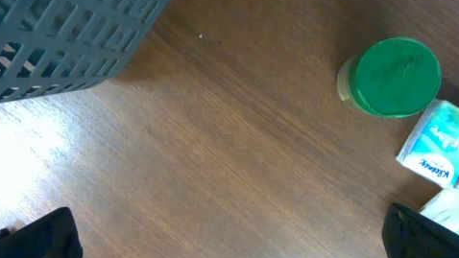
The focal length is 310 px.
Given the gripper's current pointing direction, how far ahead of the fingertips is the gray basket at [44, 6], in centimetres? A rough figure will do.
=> Around 12 centimetres forward.
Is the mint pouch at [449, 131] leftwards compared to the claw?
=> No
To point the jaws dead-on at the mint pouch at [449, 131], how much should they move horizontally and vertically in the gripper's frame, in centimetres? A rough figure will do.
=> Aligning the claw with the mint pouch at [449, 131] in the end effector's frame takes 21 centimetres right and 7 centimetres down.
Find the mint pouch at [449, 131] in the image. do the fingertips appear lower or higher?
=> In the image, the fingertips appear lower than the mint pouch at [449, 131].
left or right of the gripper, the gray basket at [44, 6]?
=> Left, as far as I can tell.
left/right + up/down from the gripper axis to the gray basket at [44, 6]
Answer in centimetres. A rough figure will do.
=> It's 11 centimetres left and 5 centimetres up in the gripper's frame.
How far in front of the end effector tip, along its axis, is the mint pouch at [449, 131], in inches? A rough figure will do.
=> 7 inches.
